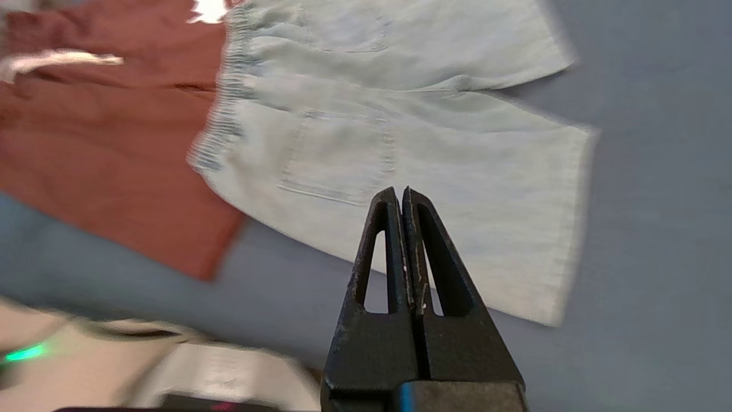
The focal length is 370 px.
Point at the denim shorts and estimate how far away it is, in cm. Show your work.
Pixel: (400, 132)
Endpoints: (220, 71), (586, 174)
Size in pixels = √((586 - 220)² + (174 - 71)²) = 380 px
True size ≈ 55.2 cm
Distance from the camera = focal length × true size / size in pixels = 370 × 55.2 / 380 = 53.7 cm
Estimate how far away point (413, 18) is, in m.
0.584
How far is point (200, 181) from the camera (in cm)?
52.8
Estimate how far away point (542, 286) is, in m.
0.461
